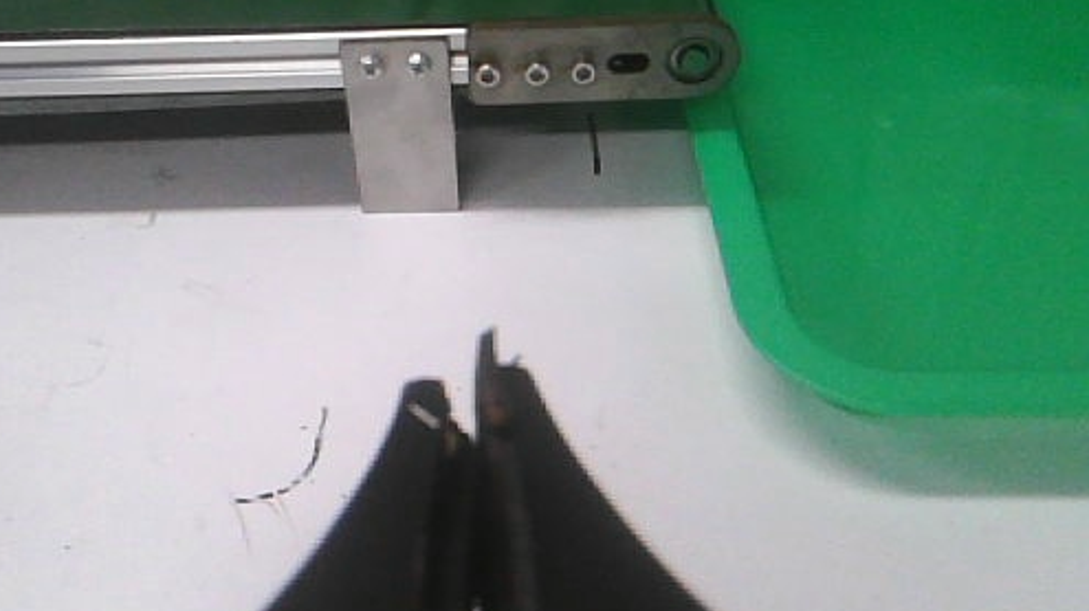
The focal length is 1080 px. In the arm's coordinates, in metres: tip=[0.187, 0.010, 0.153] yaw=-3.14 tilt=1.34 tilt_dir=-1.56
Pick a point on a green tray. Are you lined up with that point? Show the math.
Green tray: at (929, 152)
Going straight down, the gripper lands: below the image
Gap right in the image ~ 0.150 m
Gap up in the image ~ 0.233 m
Image right, in the arm's axes = (cos(yaw), sin(yaw)) = (cos(-3.14), sin(-3.14)) = (-1.000, -0.002)
Image up, in the arm's axes = (-sin(yaw), cos(yaw)) = (0.002, -1.000)
Move = gap right * image right + gap up * image up = 0.150 * (-1.000, -0.002) + 0.233 * (0.002, -1.000) = (-0.150, -0.233) m
New position = tip + move = (0.187, 0.010) + (-0.150, -0.233) = (0.037, -0.223) m
Distance to move = sqrt((-0.150)**2 + (-0.233)**2) = 0.277 m
Lined up (within 0.02 m)? 0.277 >= 0.02, so no
